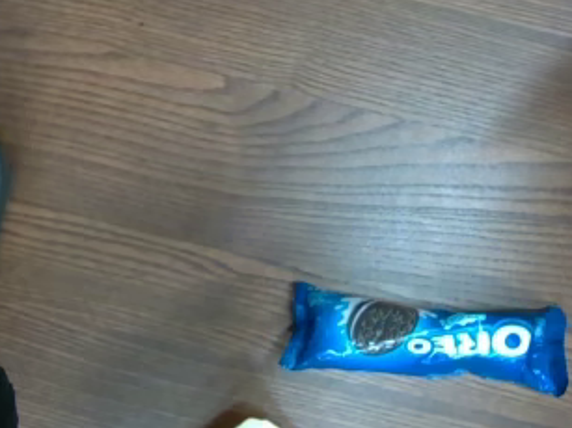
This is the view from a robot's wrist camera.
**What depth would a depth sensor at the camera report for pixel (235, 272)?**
17.2 inches.

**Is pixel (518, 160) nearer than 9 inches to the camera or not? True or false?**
False.

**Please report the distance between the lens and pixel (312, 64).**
17.3 inches.

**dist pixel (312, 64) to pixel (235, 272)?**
6.3 inches.

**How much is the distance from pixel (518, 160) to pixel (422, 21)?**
5.0 inches.

